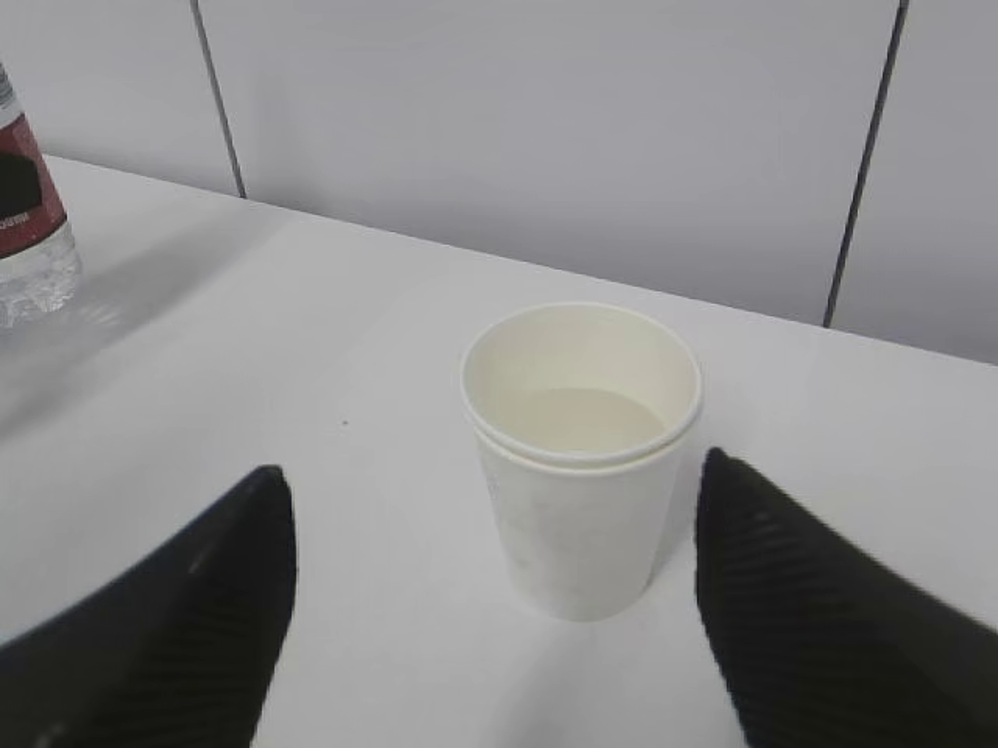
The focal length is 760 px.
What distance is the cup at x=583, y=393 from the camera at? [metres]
The camera is 0.268 m from the cup at x=583, y=393.
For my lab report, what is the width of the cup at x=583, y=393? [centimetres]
Best guess: 6.0 cm.
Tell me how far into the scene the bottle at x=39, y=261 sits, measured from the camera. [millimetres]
That's 353 mm.
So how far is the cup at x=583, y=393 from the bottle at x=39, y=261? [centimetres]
I get 26.0 cm.
